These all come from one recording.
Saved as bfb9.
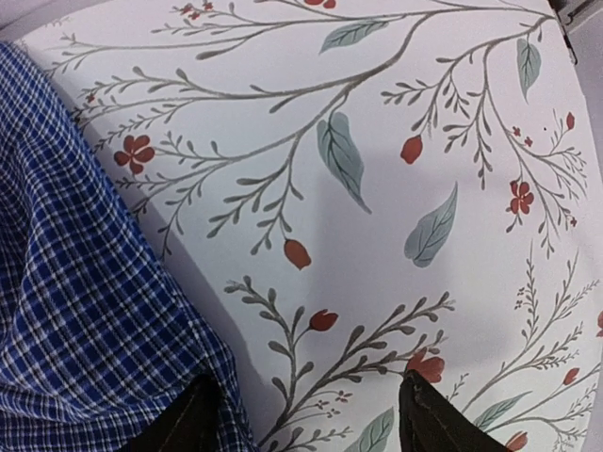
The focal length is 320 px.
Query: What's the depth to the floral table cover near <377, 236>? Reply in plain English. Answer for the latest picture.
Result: That's 10.2 centimetres.
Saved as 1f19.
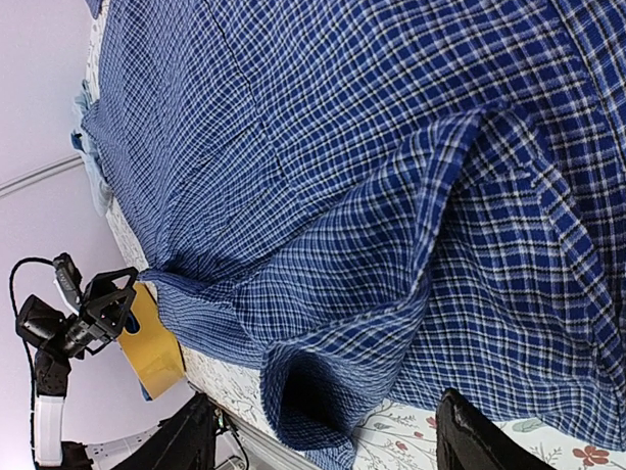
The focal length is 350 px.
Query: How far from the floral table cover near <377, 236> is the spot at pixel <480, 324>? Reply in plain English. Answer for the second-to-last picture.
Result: Just about 5.3 centimetres.
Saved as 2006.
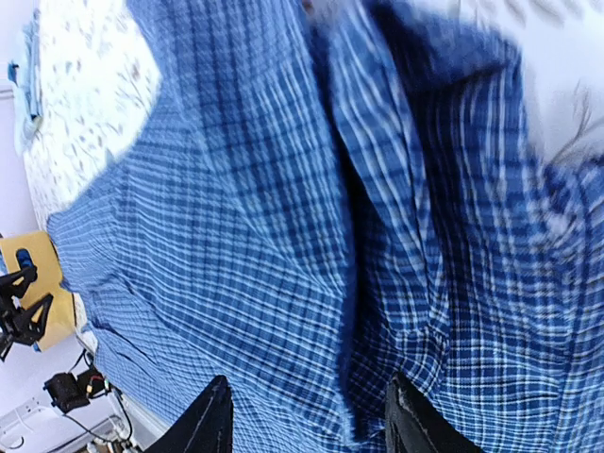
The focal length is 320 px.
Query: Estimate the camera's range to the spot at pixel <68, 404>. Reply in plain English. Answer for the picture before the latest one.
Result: I'd say 71.0 centimetres.
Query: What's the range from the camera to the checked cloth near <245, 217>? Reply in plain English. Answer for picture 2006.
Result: The camera is 11.9 centimetres from the checked cloth near <245, 217>.
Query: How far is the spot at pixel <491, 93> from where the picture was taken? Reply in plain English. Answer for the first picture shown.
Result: 10.5 centimetres from the camera.
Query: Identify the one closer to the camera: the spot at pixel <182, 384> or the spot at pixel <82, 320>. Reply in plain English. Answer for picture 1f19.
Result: The spot at pixel <82, 320> is closest.
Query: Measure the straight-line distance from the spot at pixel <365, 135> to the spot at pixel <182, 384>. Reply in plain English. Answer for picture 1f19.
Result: It's about 101.6 centimetres.
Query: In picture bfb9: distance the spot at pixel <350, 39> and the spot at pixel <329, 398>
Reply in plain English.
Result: It comes to 12.8 centimetres.
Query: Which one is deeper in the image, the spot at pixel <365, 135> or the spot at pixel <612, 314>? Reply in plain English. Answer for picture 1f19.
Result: The spot at pixel <365, 135>, by depth.
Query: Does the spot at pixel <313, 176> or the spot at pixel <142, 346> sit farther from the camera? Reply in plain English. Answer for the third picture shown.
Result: That's the spot at pixel <142, 346>.
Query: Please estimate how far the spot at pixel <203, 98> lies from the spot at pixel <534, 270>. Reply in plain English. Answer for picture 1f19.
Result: I'd say 19.6 centimetres.
